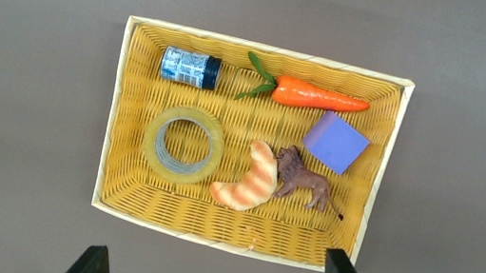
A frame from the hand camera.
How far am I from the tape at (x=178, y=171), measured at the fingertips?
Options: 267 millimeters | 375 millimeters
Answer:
375 millimeters
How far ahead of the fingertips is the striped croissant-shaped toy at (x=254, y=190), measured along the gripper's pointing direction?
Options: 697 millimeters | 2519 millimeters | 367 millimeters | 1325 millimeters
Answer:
367 millimeters
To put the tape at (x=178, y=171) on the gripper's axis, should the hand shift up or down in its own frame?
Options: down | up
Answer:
down
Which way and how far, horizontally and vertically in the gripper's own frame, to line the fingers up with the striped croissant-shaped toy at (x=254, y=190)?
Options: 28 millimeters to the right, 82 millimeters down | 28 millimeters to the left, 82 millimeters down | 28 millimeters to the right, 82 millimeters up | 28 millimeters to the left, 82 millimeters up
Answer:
28 millimeters to the right, 82 millimeters down
